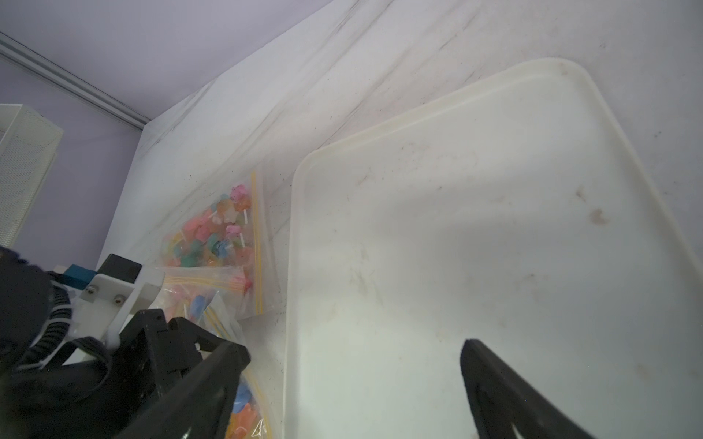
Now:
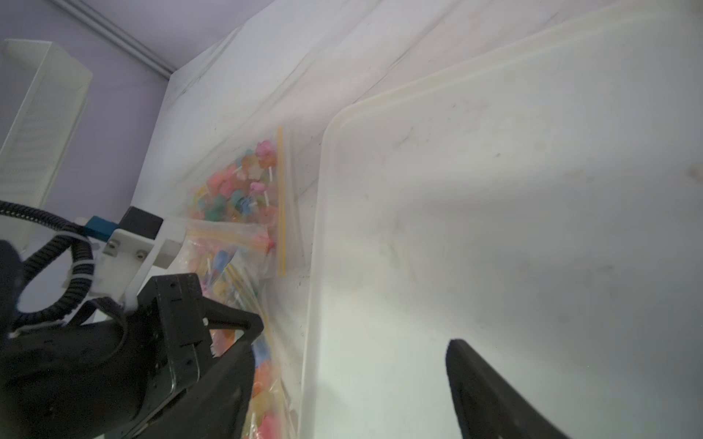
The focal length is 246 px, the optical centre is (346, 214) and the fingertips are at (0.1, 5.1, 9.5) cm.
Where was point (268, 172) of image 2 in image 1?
[243, 215]
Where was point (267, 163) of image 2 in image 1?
[242, 206]
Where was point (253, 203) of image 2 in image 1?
[229, 246]
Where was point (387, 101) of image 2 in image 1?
[347, 145]
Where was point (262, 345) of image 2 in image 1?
[244, 387]
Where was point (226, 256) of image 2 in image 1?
[203, 301]
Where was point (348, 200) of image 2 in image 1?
[319, 235]
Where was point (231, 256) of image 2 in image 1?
[209, 300]
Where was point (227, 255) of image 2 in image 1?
[204, 299]
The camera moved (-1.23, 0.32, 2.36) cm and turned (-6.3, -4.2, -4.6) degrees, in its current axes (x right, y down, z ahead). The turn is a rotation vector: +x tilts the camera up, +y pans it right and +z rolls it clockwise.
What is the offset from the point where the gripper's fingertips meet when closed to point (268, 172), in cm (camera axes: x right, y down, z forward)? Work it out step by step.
Same point in image 1: (243, 215)
Lens distortion: small
Corrected for the turn = (243, 215) rotated by (6.3, 4.2, 4.6) degrees = (264, 181)
Disparity in y = 181 - 172 = 9 px, too small to triangulate
Depth ≈ 31.1 cm
Right of the camera ≈ -9.8 cm
Down from the camera ≈ -4.9 cm
Offset = (right, down, depth) - fingertips = (-9.8, -4.9, 31.1) - (0.1, 5.1, 9.5) = (-9.9, -10.0, 21.6) cm
Between the fingers? no
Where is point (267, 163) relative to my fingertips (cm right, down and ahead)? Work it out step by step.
Same point in image 1: (242, 206)
Lens distortion: small
Corrected for the turn = (242, 206) rotated by (6.3, 4.2, 4.6) degrees = (264, 172)
Disparity in y = 172 - 163 = 9 px, too small to triangulate
Depth ≈ 31.5 cm
Right of the camera ≈ -10.1 cm
Down from the camera ≈ -6.1 cm
Offset = (right, down, depth) - fingertips = (-10.1, -6.1, 31.5) - (0.1, 5.1, 9.5) = (-10.2, -11.2, 22.0) cm
Between the fingers? no
